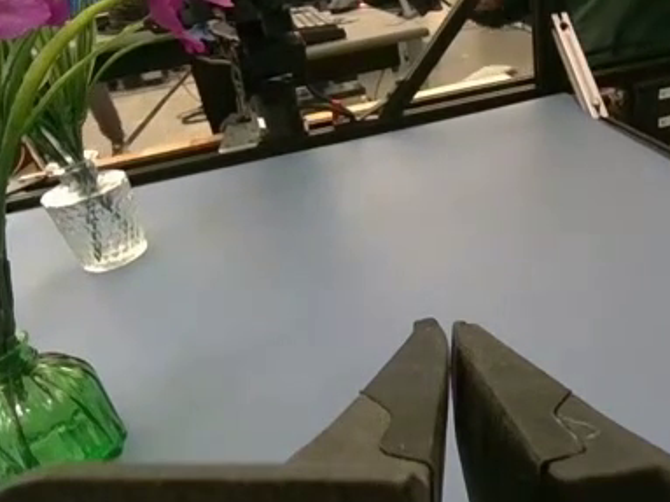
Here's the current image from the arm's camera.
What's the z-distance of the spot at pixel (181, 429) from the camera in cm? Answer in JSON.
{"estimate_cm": 33.8}

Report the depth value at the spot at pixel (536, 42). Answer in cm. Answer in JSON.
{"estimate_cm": 71.0}

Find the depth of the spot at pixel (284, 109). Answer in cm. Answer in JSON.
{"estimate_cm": 72.1}

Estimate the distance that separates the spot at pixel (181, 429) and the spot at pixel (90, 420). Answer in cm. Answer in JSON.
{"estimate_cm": 5.0}

